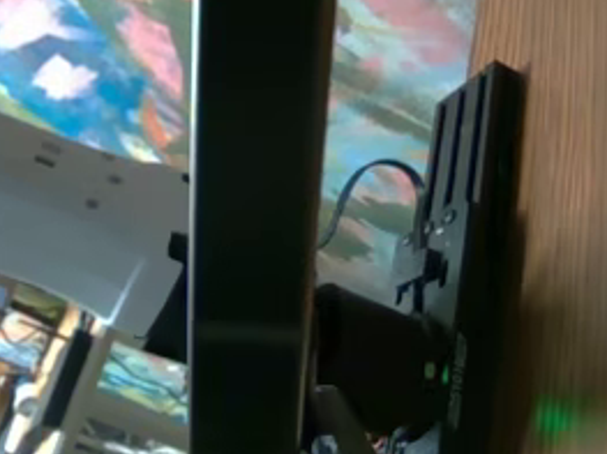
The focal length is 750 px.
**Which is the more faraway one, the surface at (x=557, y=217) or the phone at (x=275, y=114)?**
the surface at (x=557, y=217)

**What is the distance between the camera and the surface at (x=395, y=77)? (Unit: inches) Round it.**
41in

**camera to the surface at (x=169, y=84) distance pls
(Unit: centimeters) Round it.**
119cm

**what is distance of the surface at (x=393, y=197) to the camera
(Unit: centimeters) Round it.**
128cm

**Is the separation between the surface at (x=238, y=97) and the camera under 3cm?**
no

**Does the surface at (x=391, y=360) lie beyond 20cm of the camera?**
yes

